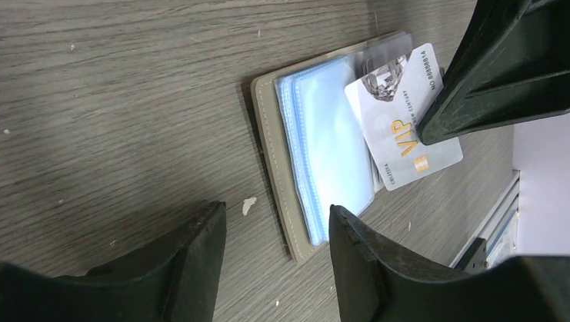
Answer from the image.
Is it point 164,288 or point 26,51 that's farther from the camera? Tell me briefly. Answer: Looks like point 26,51.
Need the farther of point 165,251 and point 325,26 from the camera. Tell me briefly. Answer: Point 325,26 is the farther one.
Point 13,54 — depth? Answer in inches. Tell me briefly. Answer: Estimated at 3.8 inches.
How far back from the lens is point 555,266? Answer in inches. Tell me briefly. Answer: About 1.3 inches.
